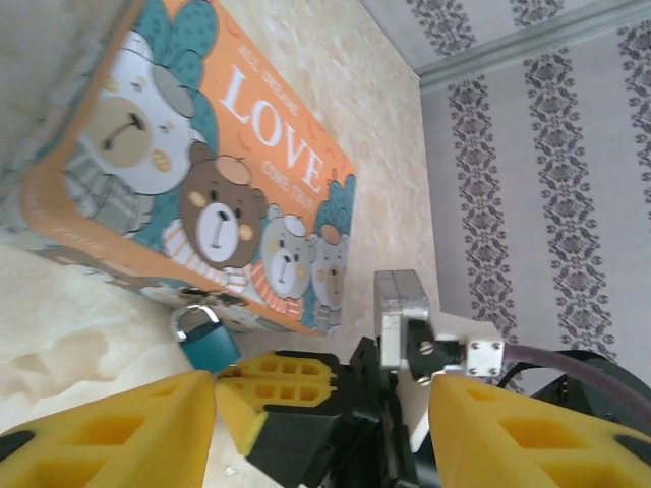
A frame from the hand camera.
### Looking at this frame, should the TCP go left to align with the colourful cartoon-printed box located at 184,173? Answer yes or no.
Yes

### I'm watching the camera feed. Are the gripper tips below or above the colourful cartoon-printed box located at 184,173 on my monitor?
Below

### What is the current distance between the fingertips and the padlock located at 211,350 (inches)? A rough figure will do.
Approx. 5 inches

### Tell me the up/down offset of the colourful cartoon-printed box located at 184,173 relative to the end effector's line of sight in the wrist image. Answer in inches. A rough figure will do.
Up: 1 inch

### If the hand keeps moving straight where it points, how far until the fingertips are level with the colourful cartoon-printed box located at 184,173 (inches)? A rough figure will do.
Approx. 3 inches

